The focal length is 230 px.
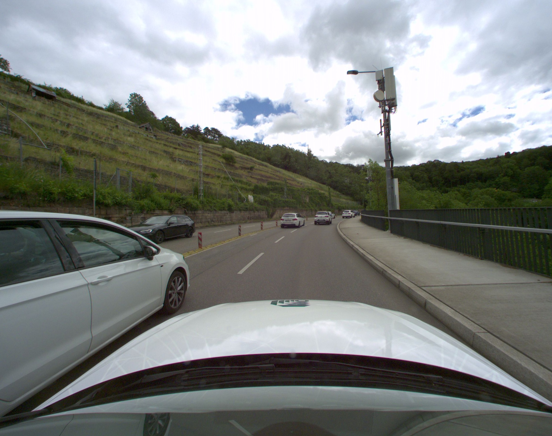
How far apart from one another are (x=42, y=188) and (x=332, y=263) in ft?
42.9

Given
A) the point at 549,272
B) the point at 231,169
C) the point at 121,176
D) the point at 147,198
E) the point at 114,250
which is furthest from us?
the point at 231,169

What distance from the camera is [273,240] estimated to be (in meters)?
12.8

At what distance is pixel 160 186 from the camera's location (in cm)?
2256

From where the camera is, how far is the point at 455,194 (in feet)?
213

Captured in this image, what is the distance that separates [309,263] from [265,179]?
179 ft

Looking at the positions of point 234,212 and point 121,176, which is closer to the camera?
point 121,176

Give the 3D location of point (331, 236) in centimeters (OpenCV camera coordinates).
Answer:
(356, 113, 1472)

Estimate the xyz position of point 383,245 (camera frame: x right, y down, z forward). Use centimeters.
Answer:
(418, 104, 890)

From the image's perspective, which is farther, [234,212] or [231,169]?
[231,169]

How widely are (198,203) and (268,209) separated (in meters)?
20.5

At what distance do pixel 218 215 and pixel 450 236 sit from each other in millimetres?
23001

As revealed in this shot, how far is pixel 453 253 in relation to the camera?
6659 mm

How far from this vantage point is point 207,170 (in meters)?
44.4

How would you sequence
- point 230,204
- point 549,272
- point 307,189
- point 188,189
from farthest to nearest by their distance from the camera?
1. point 307,189
2. point 230,204
3. point 188,189
4. point 549,272

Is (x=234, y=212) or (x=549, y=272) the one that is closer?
(x=549, y=272)

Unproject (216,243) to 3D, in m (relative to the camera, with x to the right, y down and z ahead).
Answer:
(-2.81, 1.18, 11.32)

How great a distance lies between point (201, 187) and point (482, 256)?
23868mm

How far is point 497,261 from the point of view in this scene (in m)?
5.29

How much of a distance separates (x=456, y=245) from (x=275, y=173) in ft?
224

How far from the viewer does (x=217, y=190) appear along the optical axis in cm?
2937

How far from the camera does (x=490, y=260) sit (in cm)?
550

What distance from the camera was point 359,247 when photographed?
8663mm
